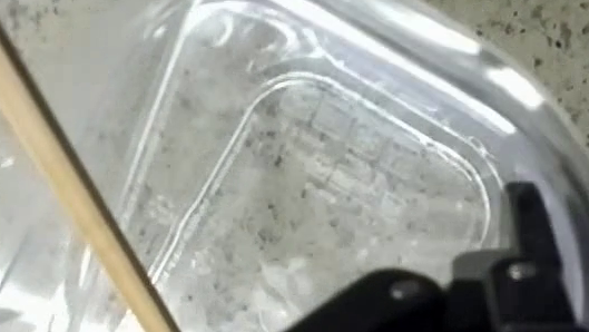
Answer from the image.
In camera coordinates, the spot at column 462, row 326 has a depth of 4.7 inches.
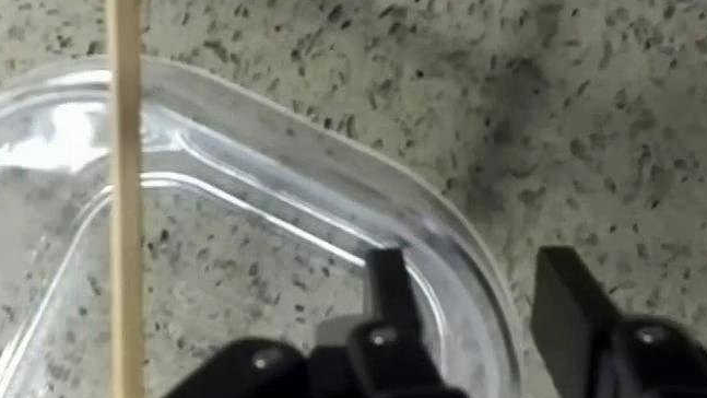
In camera coordinates, the spot at column 700, row 147 has a depth of 8.3 inches.
